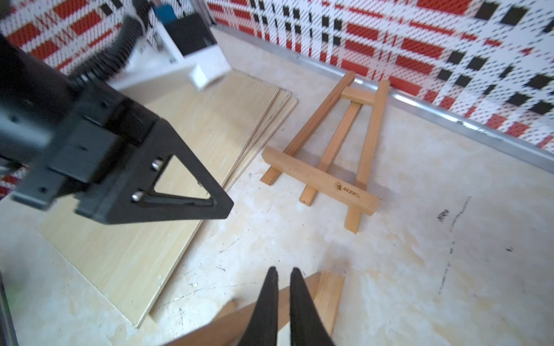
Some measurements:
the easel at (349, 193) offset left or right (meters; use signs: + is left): -0.099
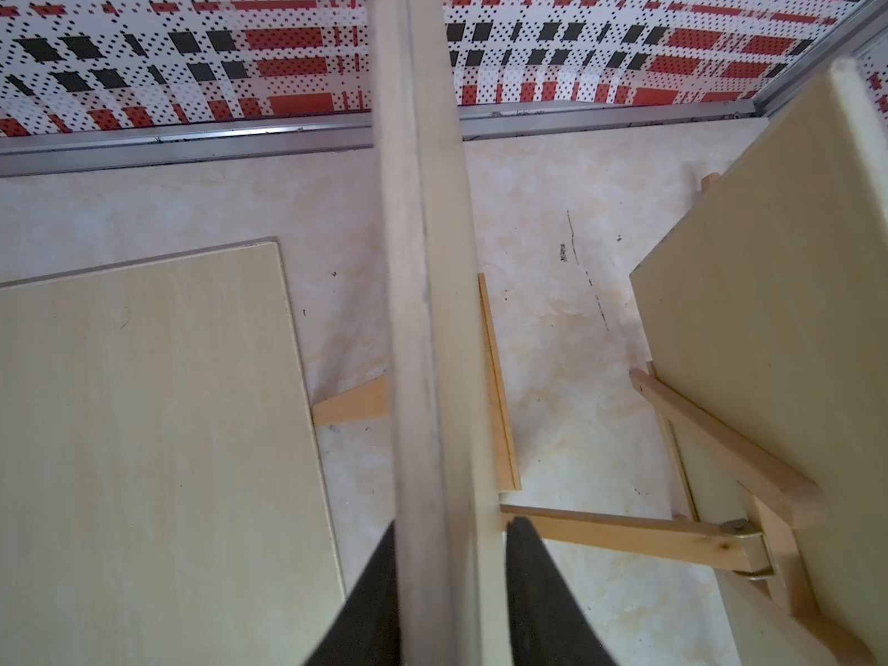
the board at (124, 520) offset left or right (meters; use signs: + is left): 0.280
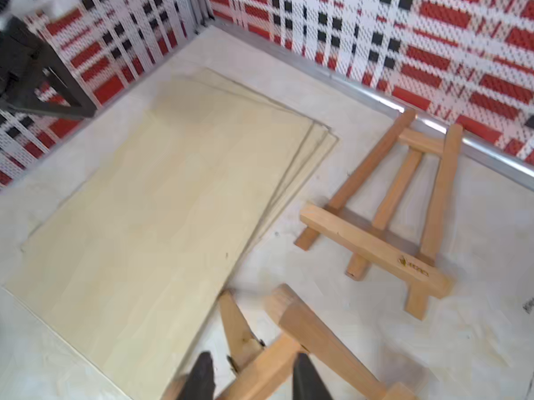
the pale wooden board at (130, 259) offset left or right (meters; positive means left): 0.173
